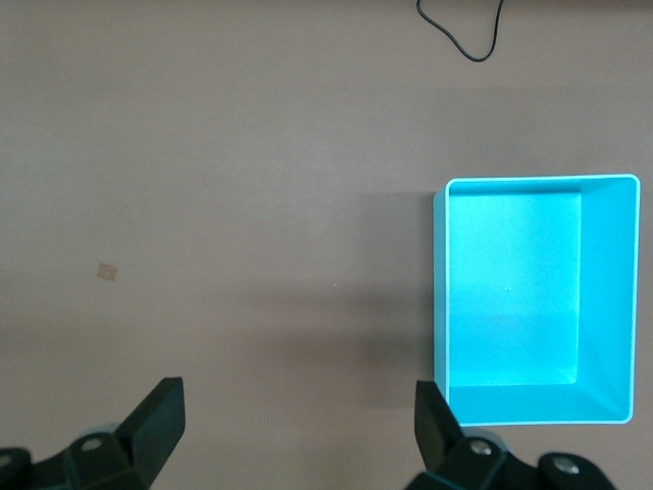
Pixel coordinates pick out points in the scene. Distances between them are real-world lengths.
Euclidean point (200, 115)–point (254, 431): 0.495m.
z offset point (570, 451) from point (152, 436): 0.491m.
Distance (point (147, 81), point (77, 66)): 0.109m.
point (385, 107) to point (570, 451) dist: 0.605m.
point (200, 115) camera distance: 0.589m.
